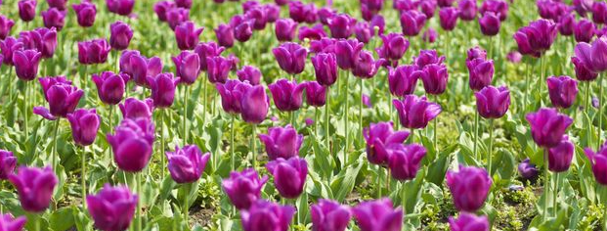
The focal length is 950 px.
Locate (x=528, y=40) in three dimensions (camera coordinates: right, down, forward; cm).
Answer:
(130, -43, 554)

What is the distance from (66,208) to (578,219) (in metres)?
2.26

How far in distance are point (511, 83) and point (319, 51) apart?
90.7 inches

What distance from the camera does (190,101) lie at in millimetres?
5862

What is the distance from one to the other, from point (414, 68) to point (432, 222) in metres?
0.78

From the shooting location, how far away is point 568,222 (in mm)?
4376

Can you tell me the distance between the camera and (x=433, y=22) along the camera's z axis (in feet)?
32.7

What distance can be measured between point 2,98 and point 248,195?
388 centimetres

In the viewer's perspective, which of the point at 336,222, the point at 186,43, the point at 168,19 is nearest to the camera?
the point at 336,222

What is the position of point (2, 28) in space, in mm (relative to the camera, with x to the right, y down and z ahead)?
(-1930, -554, 5989)

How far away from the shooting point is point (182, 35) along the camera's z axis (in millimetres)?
5657

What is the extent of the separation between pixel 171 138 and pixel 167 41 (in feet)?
9.31

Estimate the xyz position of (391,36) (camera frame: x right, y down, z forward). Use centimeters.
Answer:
(51, -46, 550)

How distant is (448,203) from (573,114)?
169 cm

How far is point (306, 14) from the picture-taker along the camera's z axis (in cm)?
724

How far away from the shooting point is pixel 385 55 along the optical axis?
5.52 metres

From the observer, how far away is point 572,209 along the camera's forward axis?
14.3 feet

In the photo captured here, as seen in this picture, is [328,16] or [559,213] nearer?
[559,213]

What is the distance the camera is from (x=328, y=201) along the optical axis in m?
3.15

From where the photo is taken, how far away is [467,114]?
6631 mm

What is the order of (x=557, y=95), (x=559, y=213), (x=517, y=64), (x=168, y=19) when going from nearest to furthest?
1. (x=559, y=213)
2. (x=557, y=95)
3. (x=168, y=19)
4. (x=517, y=64)

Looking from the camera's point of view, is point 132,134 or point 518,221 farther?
point 518,221

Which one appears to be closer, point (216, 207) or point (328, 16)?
point (216, 207)
